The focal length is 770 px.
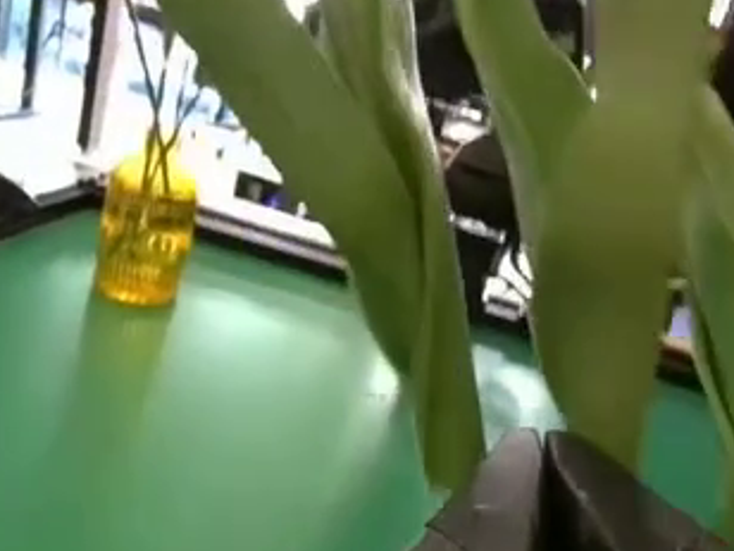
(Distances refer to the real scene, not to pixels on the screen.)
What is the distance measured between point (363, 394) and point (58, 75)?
4.64 meters

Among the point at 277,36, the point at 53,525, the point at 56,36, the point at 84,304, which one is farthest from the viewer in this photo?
the point at 56,36

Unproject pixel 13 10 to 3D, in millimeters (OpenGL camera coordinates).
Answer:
(-1911, 1437, -4622)

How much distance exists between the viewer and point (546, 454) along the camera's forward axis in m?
0.09

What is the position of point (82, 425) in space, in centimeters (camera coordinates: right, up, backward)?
(-15.0, -8.1, -43.0)

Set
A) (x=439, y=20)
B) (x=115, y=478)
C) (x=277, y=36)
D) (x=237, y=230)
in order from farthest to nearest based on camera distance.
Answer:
1. (x=237, y=230)
2. (x=439, y=20)
3. (x=115, y=478)
4. (x=277, y=36)

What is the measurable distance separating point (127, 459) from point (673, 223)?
14.00 inches

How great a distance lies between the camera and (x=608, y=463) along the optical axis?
8.8cm

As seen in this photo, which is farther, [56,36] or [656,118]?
[56,36]

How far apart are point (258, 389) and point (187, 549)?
0.17 m

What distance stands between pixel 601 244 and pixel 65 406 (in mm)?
391

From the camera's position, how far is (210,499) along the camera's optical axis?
395mm

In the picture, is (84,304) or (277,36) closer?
(277,36)

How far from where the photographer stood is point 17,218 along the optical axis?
67.7 cm

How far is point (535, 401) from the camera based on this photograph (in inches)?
24.08

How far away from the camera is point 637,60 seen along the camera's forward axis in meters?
0.12

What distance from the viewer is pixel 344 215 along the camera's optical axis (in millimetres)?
113

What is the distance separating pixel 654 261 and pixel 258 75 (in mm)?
64

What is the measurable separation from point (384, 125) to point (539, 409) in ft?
1.72

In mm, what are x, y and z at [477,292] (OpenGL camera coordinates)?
(112, -17, -765)

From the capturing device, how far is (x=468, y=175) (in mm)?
708

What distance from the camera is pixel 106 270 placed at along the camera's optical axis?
0.60 meters

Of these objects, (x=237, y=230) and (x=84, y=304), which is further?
(x=237, y=230)
